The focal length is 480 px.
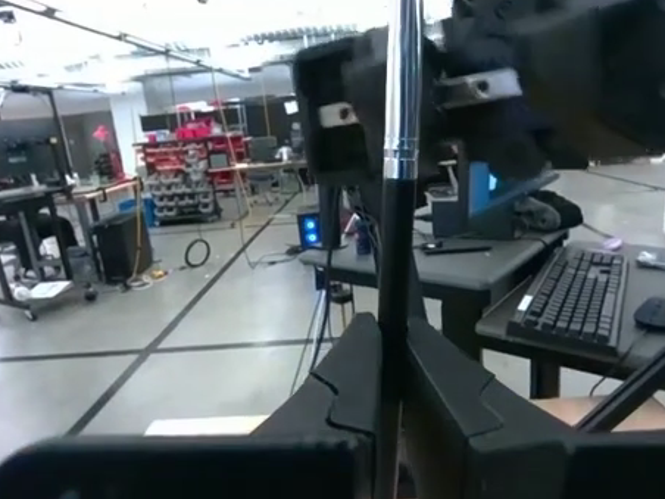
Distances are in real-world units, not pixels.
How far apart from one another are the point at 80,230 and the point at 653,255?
4487 millimetres

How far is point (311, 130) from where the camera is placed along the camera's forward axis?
0.727 ft

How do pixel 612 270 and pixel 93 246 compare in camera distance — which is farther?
pixel 93 246

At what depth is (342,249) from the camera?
108.1cm

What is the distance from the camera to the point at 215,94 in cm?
535.6

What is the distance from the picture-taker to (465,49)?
19.0cm

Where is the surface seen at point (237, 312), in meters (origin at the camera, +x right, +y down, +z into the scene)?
(-0.680, 0.455, 3.441)

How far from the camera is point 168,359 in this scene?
2.84m

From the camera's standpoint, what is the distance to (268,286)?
3.91 metres

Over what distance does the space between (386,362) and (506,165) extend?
0.463 ft

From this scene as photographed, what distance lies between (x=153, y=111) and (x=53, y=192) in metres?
1.87

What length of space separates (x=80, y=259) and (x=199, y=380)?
7.950 feet

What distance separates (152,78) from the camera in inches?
205.24

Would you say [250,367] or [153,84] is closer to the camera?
[250,367]

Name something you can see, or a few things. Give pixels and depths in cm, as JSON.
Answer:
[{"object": "thin paintbrush", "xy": [395, 205], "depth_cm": 9.4}]

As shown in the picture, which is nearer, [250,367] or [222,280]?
[250,367]

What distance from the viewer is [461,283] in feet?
2.73

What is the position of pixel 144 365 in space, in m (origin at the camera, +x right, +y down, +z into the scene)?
(-1.093, 0.679, 2.792)
